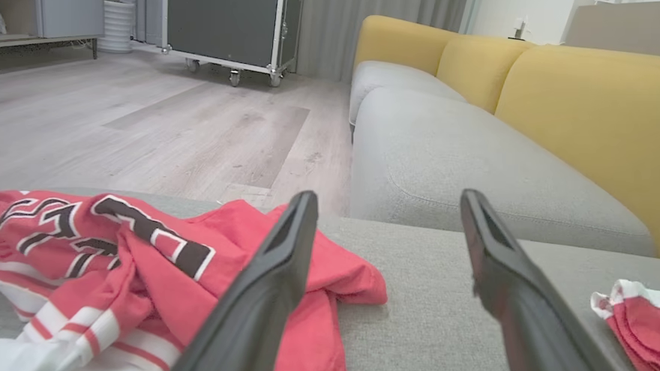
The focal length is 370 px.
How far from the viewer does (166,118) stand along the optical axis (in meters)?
1.77

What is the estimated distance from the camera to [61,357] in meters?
0.18

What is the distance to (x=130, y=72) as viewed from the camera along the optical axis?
96.98 inches

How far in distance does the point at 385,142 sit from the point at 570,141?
1.974ft

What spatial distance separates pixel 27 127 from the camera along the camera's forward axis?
144.3 cm

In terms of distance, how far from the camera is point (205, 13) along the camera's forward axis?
2.40m

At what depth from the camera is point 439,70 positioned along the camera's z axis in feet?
8.46

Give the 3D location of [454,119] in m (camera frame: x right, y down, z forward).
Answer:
(0.386, -0.204, 1.085)

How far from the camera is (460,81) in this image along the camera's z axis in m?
2.04

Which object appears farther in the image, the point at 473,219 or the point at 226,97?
the point at 226,97

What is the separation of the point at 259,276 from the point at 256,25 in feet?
8.53

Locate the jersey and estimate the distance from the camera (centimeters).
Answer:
(131, 261), 22.1 centimeters

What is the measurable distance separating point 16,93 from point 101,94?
322mm

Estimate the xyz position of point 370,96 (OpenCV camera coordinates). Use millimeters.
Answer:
(166, -358, 1451)

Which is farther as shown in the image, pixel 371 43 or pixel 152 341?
pixel 371 43

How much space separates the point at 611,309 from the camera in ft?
0.89

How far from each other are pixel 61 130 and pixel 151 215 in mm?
1508

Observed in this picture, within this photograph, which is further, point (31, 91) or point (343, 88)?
point (343, 88)
